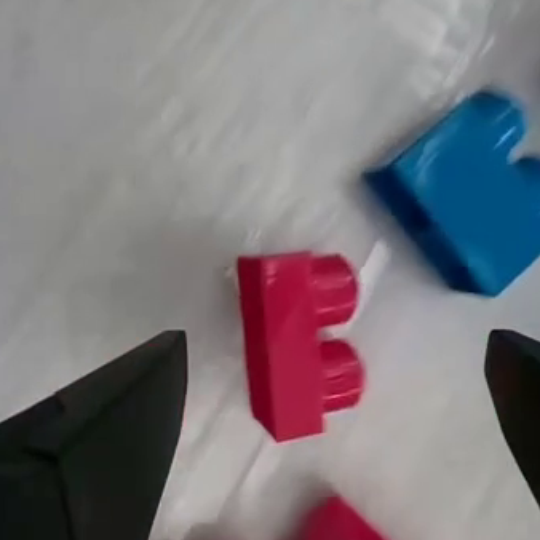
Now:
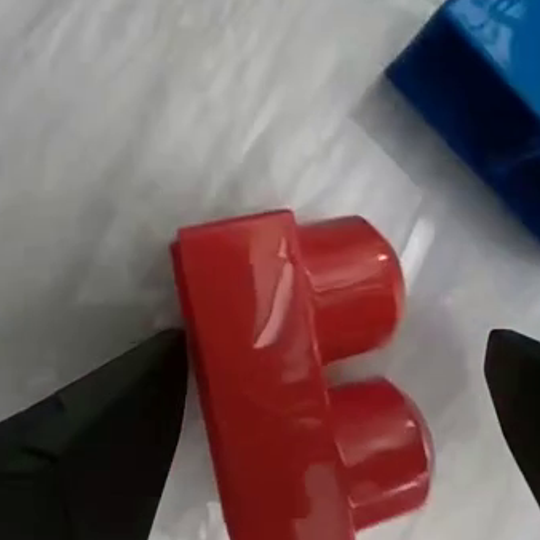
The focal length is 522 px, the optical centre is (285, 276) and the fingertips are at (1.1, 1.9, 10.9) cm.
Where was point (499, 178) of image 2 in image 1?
[420, 239]
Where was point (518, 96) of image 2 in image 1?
[425, 209]
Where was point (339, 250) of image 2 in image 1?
[328, 272]
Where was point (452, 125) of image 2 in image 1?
[398, 209]
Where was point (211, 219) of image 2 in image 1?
[257, 252]
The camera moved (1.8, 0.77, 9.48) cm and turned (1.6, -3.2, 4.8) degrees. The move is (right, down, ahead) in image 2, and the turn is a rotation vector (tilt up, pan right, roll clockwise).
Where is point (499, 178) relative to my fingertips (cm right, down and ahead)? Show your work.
Same point in image 1: (420, 239)
Lens distortion: small
Corrected for the turn = (420, 239) rotated by (-1.6, 3.2, -4.8) degrees = (448, 241)
Disparity in y = 241 − 178 = 63 px
Pixels from centre = 241 − 276 = -35 px
Depth = (focal length × move down − pixels from centre × move ahead) ÷ disparity = (522 × 0.77 − (-35) × 9.48) ÷ 63 = (401.94 − (-331.8)) ÷ 63 = 733.74 ÷ 63 = 11.6 cm
Right of the camera = (x − centre x) × depth ÷ focal length = (499 − 285) × 11.6 ÷ 522 = 4.8 cm
Down from the camera = (y − centre y) × depth ÷ focal length = (178 − 276) × 11.6 ÷ 522 = -2.2 cm
From the fingertips = (right, down, depth) − fingertips = (4.8, -2.2, 11.6) − (1.1, 1.9, 10.9) = (3.7, -4.1, 0.7) cm
Between the fingers? no
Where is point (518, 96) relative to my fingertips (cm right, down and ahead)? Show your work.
Same point in image 1: (425, 209)
Lens distortion: small
Corrected for the turn = (425, 209) rotated by (-1.6, 3.2, -4.8) degrees = (451, 210)
Disparity in y = 210 − 96 = 114 px
Pixels from centre = 210 − 276 = -66 px
Depth = (focal length × move down − pixels from centre × move ahead) ÷ disparity = (522 × 0.77 − (-66) × 9.48) ÷ 114 = (401.94 − (-625.68)) ÷ 114 = 1027.62 ÷ 114 = 9.0 cm
Right of the camera = (x − centre x) × depth ÷ focal length = (518 − 285) × 9.0 ÷ 522 = 4.0 cm
Down from the camera = (y − centre y) × depth ÷ focal length = (96 − 276) × 9.0 ÷ 522 = -3.1 cm
From the fingertips = (right, down, depth) − fingertips = (4.0, -3.1, 9.0) − (1.1, 1.9, 10.9) = (2.9, -5.0, -1.9) cm
Between the fingers? no
